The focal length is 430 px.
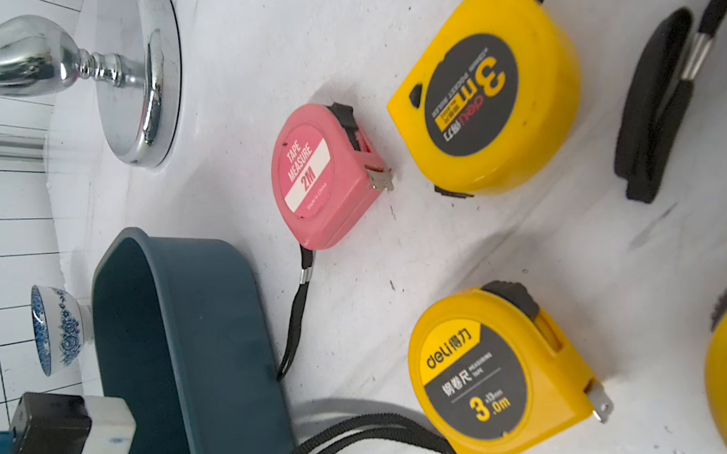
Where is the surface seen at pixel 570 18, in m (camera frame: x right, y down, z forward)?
(0.067, -0.062, 0.141)

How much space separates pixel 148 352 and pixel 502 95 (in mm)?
346

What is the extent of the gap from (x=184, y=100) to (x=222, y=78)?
0.210 feet

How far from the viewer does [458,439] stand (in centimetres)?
14.5

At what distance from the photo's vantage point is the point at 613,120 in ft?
0.432

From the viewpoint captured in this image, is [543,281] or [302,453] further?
[302,453]

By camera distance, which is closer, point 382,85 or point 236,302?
point 382,85

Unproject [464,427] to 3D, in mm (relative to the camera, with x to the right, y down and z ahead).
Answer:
(35, 66, 143)

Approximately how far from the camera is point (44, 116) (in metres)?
0.754

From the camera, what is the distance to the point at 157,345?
0.364 metres

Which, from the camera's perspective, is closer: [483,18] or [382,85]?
[483,18]

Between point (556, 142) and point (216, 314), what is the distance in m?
0.200

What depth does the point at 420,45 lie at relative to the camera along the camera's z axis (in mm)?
185

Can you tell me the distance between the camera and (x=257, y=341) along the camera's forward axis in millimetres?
263

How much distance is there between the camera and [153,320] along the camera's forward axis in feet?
1.187

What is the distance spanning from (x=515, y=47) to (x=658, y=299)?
8.2 cm

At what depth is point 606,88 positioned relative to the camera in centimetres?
13.3
